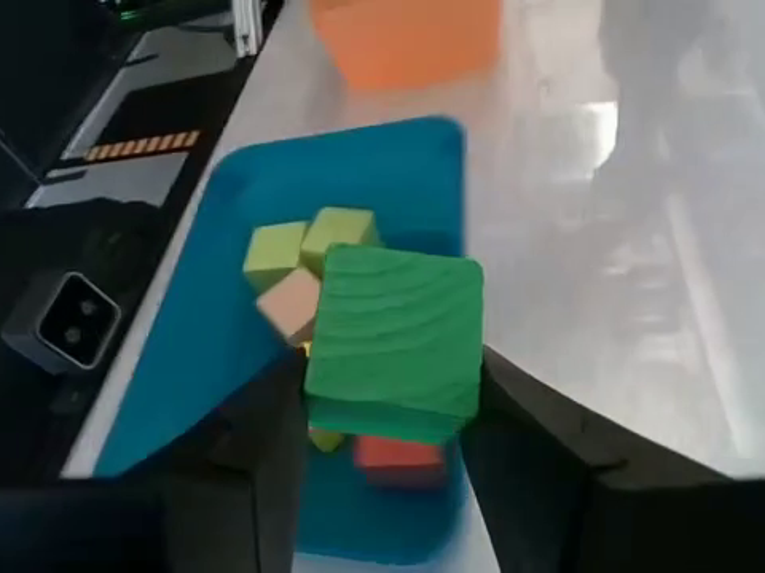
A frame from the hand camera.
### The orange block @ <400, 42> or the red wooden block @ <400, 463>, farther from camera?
The orange block.

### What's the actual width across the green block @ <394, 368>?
Around 29 mm.

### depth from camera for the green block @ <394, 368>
Around 88 mm.

